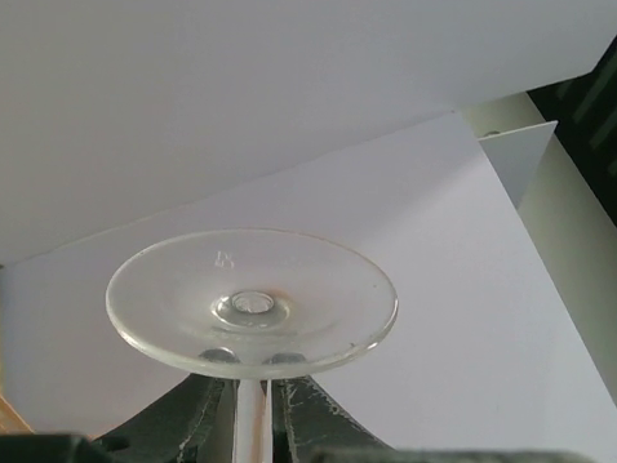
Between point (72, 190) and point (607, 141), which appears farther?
point (607, 141)

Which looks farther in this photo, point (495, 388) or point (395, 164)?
point (395, 164)

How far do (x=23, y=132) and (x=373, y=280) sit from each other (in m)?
0.702

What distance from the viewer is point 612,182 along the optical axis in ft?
7.508

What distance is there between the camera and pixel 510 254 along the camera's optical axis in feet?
2.843

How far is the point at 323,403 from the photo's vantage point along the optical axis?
0.091 m

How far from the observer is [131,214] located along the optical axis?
91.6 cm

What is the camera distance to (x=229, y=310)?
0.383 feet

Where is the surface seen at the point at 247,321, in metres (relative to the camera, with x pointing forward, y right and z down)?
(0.114, -0.014, 0.021)

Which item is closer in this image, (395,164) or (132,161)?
(132,161)

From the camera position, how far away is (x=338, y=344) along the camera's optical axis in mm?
106

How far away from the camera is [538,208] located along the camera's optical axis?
89.94 inches

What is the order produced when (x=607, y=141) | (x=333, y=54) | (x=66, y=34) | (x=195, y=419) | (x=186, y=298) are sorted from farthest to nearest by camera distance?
(x=607, y=141) > (x=333, y=54) > (x=66, y=34) > (x=186, y=298) > (x=195, y=419)

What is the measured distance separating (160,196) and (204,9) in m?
0.375

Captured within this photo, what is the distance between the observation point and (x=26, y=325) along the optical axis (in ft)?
2.818

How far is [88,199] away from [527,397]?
0.783 meters

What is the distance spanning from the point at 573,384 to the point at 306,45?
2.146 feet

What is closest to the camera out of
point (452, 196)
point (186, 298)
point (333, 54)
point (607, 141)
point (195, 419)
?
point (195, 419)

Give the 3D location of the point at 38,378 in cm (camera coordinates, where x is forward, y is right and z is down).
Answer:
(81.5, -46.1, 25.0)

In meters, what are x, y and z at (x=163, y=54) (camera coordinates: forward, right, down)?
(0.656, -0.189, -0.229)

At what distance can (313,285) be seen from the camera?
0.127 metres

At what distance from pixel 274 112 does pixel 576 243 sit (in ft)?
6.106

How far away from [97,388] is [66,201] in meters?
0.317
